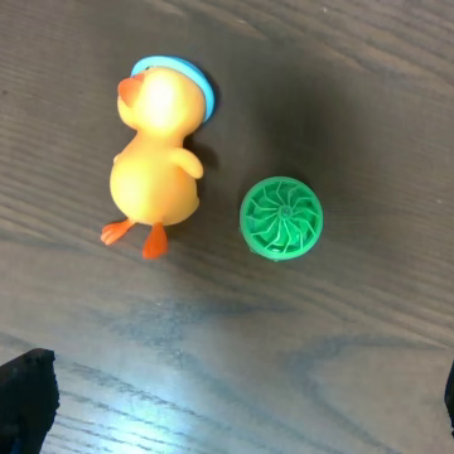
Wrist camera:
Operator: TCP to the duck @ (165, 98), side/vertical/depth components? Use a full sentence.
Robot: To touch the duck, the robot must shift its gripper 46mm to the left, 35mm up and 174mm forward.
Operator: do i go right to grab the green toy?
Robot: Yes.
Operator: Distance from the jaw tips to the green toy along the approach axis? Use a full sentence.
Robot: The axial distance from the jaws to the green toy is 158mm.
